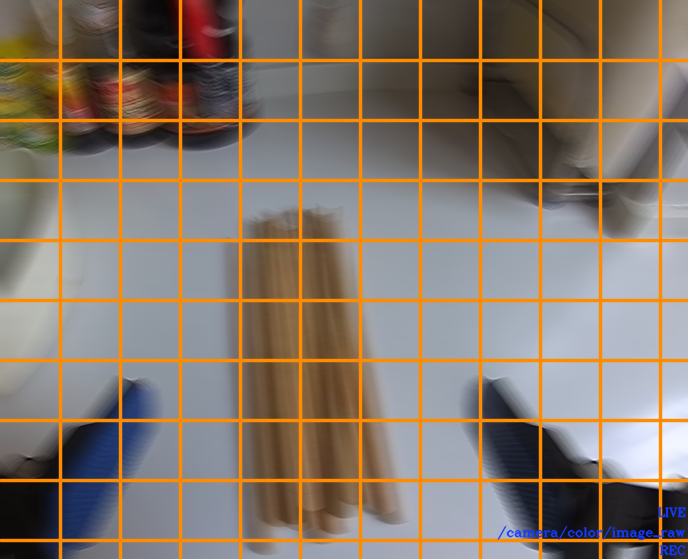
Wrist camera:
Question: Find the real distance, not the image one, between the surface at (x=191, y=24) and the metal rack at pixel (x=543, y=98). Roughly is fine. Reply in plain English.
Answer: Looks like 34 cm.

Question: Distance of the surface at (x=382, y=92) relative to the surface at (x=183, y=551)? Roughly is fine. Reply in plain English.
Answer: Close to 51 cm.

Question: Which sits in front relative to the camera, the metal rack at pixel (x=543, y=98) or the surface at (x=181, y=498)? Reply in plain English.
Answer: The surface at (x=181, y=498) is the nearer one.

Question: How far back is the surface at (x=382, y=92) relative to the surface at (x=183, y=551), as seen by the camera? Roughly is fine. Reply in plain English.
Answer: Something like 27 cm.

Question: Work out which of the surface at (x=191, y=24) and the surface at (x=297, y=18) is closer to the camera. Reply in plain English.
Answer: The surface at (x=191, y=24) is the nearer one.

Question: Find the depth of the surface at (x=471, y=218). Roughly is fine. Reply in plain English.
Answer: Around 35 cm.

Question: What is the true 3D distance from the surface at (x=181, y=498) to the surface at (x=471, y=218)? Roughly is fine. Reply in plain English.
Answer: They're about 32 cm apart.

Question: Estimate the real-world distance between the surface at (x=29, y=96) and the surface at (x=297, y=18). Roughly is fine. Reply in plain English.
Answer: About 35 cm.

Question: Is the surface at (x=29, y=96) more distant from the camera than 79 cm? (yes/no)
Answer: No.

